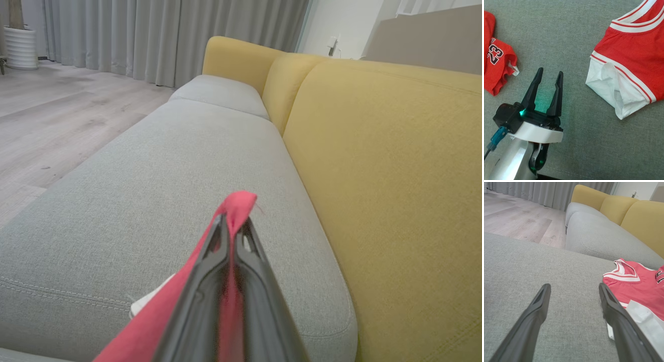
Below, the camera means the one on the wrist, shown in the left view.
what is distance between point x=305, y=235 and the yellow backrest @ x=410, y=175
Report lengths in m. 0.190 metres
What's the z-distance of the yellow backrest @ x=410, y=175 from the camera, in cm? 38.0 centimetres
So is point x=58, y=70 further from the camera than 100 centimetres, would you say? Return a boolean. true
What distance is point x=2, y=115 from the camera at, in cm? 139.7 centimetres
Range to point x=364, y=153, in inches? 20.5 inches
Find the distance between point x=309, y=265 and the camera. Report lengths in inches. 15.5 inches
